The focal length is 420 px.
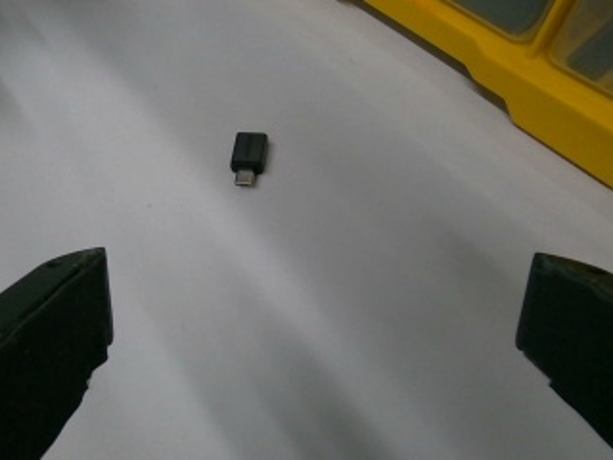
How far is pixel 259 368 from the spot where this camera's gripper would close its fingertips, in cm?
5.9

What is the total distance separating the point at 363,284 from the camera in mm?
164

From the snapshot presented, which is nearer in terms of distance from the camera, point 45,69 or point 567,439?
point 567,439

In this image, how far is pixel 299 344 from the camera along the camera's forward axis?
0.503 feet

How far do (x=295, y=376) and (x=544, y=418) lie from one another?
0.269 ft

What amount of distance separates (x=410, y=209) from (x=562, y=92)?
0.074 meters

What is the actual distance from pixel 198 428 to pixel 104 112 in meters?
0.162

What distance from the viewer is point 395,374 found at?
0.148 metres

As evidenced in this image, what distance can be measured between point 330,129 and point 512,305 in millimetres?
107

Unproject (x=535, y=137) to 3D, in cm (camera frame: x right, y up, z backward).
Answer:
(10.0, 4.1, -19.2)

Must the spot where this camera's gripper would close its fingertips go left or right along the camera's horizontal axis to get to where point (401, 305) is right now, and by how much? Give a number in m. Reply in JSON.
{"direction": "right", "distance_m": 0.036}

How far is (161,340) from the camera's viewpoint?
0.154 m

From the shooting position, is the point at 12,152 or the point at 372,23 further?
the point at 372,23

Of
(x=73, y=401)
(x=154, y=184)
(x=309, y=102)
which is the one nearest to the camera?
(x=73, y=401)

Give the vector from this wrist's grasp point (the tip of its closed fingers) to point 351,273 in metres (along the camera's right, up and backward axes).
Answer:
(0.018, -0.010, -0.053)

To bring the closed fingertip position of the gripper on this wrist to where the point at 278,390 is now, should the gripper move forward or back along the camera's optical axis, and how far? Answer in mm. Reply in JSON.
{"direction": "forward", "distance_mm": 33}

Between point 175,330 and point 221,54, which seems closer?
point 175,330

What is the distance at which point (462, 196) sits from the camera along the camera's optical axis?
181mm

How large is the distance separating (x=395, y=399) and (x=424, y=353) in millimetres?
19

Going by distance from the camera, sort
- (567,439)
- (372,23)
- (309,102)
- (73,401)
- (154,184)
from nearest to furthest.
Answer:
(73,401) < (567,439) < (154,184) < (309,102) < (372,23)

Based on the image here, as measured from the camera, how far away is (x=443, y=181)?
0.606ft

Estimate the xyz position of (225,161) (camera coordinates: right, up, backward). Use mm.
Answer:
(-38, 32, -192)

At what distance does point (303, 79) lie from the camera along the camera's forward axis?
0.215m

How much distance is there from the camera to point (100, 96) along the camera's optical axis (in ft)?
0.704

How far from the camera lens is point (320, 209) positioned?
7.06 inches

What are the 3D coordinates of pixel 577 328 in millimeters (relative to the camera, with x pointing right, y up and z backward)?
(49, -18, -80)

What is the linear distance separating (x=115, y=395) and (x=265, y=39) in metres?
0.193
